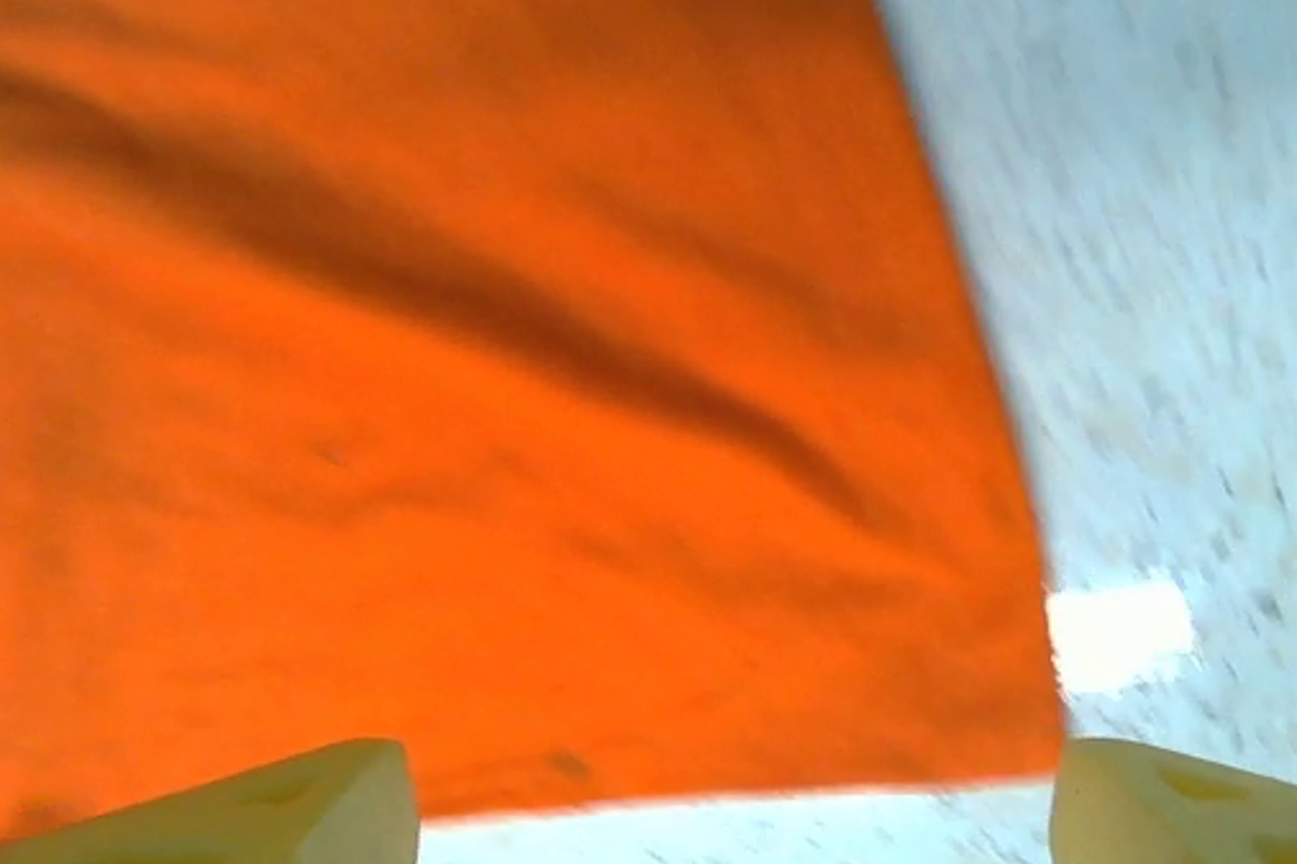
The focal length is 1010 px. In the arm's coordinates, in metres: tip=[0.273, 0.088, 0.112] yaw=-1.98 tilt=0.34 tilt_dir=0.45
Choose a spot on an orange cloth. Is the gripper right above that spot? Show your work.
Orange cloth: pixel (437, 339)
Spot straight below the gripper: (867, 472)
Gap right in the image ~ -0.088 m
Gap up in the image ~ 0.023 m
Image right, in the arm's axes = (cos(yaw), sin(yaw)) = (cos(-1.98), sin(-1.98)) = (-0.398, -0.917)
Image up, in the arm's axes = (-sin(yaw), cos(yaw)) = (0.917, -0.398)
Move = gap right * image right + gap up * image up = -0.088 * (-0.398, -0.917) + 0.023 * (0.917, -0.398) = (0.056, 0.072) m
Goal = tip + move = (0.273, 0.088) + (0.056, 0.072) = (0.329, 0.160) m
Distance to move = sqrt(0.056**2 + 0.072**2) = 0.091 m
Lined up (within 0.02 m)? 0.091 >= 0.02, so no
